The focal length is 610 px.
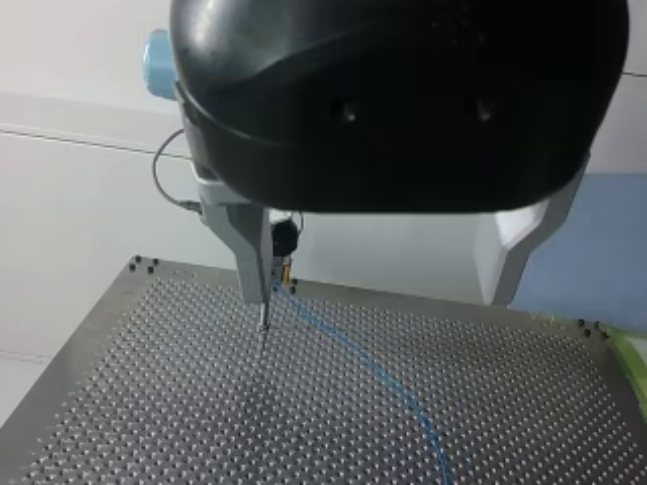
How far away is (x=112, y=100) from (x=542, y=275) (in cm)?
110.7

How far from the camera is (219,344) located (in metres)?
0.872

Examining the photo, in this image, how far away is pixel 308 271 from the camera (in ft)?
5.002

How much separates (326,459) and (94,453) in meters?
0.256

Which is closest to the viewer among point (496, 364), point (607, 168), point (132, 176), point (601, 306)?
point (496, 364)

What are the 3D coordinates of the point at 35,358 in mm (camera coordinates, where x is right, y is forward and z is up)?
(-823, 1762, -333)

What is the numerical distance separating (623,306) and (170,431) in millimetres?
854

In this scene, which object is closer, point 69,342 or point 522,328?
point 69,342

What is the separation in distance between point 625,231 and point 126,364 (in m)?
1.026

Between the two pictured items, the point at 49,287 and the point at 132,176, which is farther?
the point at 49,287

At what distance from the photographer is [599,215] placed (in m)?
1.324

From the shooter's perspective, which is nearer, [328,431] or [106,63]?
[328,431]

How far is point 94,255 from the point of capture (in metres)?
1.594

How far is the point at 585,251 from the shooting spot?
124.0 centimetres

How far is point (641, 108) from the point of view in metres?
1.529

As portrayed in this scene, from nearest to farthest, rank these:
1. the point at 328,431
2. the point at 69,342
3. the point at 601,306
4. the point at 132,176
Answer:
the point at 328,431
the point at 69,342
the point at 601,306
the point at 132,176

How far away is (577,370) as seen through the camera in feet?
3.019

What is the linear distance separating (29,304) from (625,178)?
1.550 meters

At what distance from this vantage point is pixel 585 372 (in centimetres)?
91.9

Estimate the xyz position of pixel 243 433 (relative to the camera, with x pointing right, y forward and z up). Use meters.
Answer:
(-0.095, 0.723, -0.226)

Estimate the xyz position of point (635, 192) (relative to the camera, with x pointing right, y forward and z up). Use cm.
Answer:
(70.0, 137.8, 11.1)

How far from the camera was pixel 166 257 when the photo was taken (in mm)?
1579

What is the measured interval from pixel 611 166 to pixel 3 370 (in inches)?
68.06
